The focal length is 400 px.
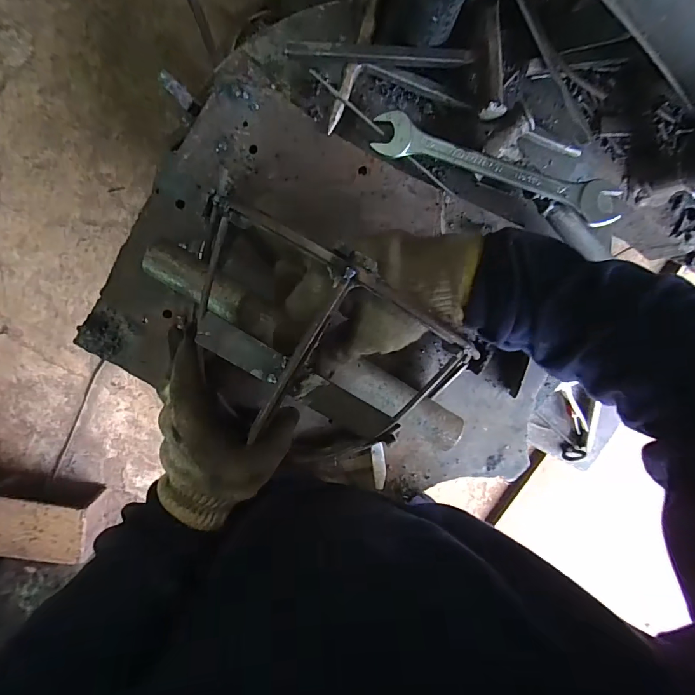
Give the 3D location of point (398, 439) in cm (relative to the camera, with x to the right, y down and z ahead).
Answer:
(4.9, 9.0, 38.5)

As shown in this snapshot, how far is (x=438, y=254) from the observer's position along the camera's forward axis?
10.33 inches

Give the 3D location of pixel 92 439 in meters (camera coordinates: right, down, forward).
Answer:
(-0.828, 0.300, 1.289)

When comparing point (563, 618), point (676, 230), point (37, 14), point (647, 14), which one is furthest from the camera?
point (37, 14)

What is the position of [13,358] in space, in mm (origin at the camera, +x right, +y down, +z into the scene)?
(-1035, 34, 1232)

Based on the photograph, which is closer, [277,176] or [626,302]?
[626,302]

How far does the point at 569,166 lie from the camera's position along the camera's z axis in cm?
36.6

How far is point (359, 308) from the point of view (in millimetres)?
270

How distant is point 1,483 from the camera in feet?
4.071

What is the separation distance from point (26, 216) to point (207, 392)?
4.182ft

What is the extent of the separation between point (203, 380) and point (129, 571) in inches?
6.49

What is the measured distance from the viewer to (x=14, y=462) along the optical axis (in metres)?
1.268

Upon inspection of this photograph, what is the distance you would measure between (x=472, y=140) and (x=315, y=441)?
0.315 metres

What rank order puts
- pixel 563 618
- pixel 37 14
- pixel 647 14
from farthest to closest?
pixel 37 14
pixel 647 14
pixel 563 618

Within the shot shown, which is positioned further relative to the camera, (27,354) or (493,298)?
(27,354)

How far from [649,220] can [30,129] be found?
1.471 metres

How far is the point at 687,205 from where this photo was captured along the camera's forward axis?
1.274 ft

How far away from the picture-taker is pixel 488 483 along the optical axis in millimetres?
1313

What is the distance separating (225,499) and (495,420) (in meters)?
0.252

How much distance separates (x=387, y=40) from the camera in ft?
1.143

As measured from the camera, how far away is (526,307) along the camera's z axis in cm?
24.9

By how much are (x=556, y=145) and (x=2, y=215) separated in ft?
4.783
